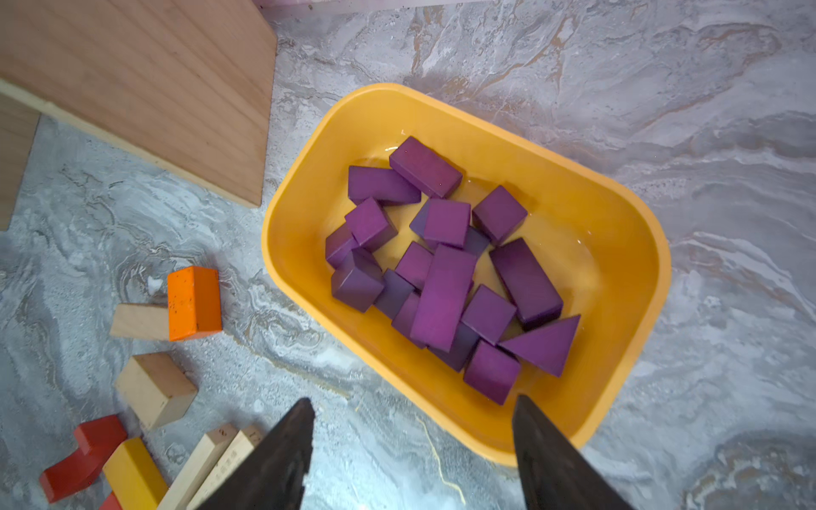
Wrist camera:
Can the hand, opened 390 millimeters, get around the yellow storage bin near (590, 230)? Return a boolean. true
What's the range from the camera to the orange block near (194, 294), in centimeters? 26.2 centimeters
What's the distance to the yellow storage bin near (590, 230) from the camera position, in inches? 8.1 inches
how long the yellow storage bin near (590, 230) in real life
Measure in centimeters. 24.5 centimeters
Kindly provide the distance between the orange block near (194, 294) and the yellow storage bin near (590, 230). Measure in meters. 0.336 meters
